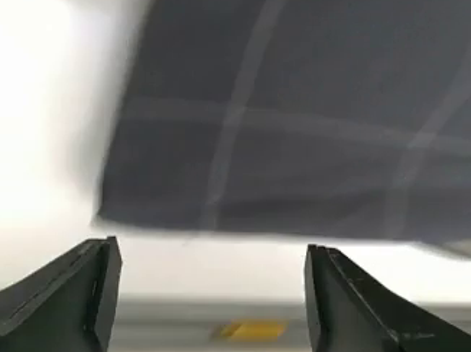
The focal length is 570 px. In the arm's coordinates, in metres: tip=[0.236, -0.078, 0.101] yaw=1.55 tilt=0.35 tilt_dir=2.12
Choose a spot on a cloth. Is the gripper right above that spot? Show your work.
Cloth: at (409, 41)
Going straight down, the gripper lands at: (152, 102)
Error right in the picture ≈ 0.104 m
Error up in the picture ≈ 0.011 m
Picture right, in the arm's axes = (cos(yaw), sin(yaw)) = (cos(1.55), sin(1.55)) = (0.021, 1.000)
Picture up, in the arm's axes = (-sin(yaw), cos(yaw)) = (-1.000, 0.021)
Move = error right * picture right + error up * picture up = 0.104 * (0.021, 1.000) + 0.011 * (-1.000, 0.021) = (-0.009, 0.104) m
Goal = tip + move = (0.236, -0.078) + (-0.009, 0.104) = (0.227, 0.026) m
Length of the move = sqrt((-0.009)^2 + 0.104^2) = 0.104 m
Lined up (within 0.02 m)? 0.104 >= 0.02, so no
